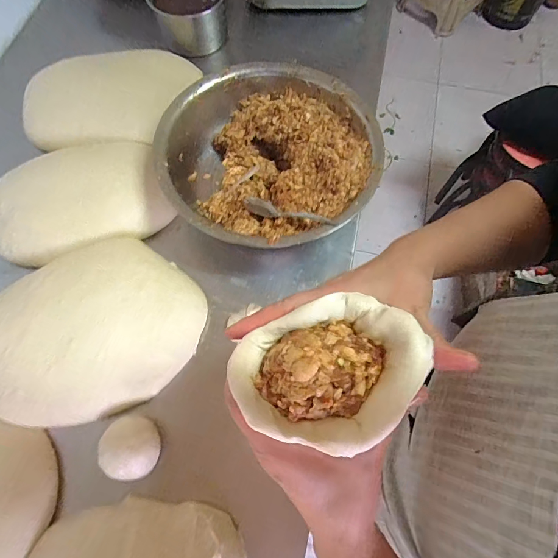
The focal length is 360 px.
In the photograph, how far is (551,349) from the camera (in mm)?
212

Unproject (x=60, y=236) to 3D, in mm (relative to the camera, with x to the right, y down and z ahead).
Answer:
(-347, -67, 572)

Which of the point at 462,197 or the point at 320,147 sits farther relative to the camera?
the point at 462,197

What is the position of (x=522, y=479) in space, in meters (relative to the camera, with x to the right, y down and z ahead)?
(0.129, 0.106, 0.190)

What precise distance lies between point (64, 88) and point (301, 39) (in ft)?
1.96

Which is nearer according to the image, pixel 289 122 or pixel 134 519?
pixel 134 519

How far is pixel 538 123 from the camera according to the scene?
3.682 ft

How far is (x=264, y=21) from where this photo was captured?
0.92m

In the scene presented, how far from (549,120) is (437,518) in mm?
1314

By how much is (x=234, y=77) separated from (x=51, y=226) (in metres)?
0.40

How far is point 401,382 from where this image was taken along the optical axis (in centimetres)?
20.8

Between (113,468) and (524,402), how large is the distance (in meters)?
0.47

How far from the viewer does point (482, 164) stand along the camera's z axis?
1278 millimetres

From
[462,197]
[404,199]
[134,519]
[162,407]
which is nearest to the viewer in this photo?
[134,519]

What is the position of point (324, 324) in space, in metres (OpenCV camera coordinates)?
(0.031, 0.031, 0.243)

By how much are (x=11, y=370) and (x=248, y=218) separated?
0.39 metres

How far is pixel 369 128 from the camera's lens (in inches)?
23.02

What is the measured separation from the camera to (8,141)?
768 millimetres

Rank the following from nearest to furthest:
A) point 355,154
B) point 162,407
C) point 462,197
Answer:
point 162,407 → point 355,154 → point 462,197

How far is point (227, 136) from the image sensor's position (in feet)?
2.12

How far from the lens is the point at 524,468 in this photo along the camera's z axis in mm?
192

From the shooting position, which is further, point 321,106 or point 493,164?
point 493,164

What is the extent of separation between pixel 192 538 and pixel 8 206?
0.57 metres
